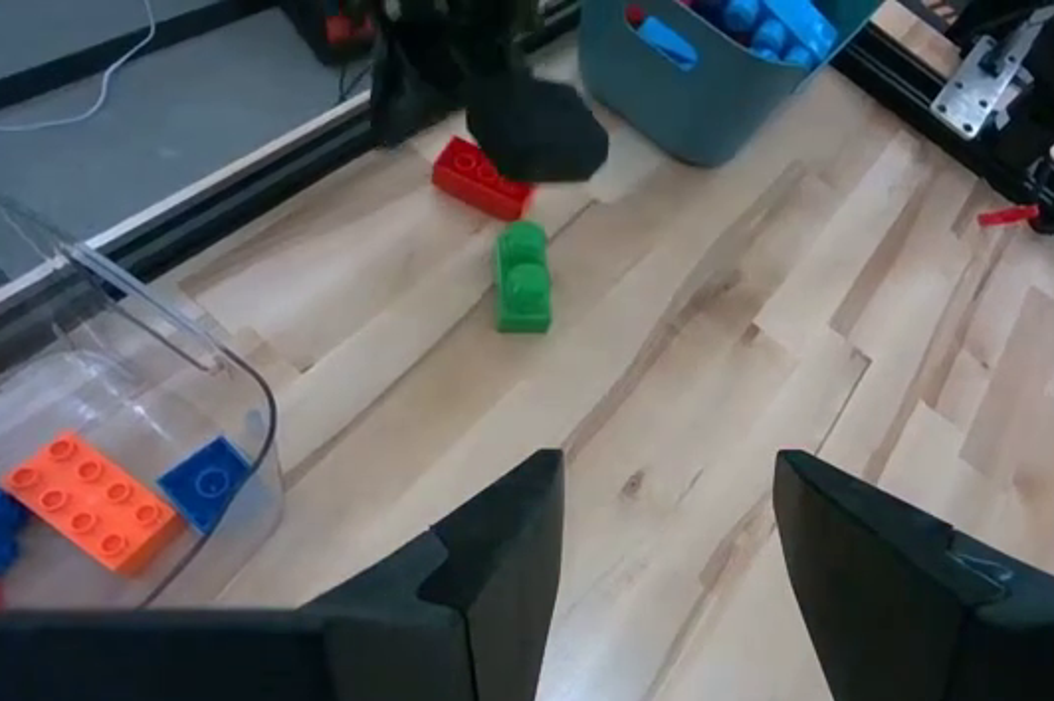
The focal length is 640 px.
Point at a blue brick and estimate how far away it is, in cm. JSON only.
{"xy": [209, 482], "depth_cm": 30.2}
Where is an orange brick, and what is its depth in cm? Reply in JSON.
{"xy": [94, 501], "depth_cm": 28.1}
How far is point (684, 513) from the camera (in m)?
0.382
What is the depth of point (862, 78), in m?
0.630
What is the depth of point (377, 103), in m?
0.314
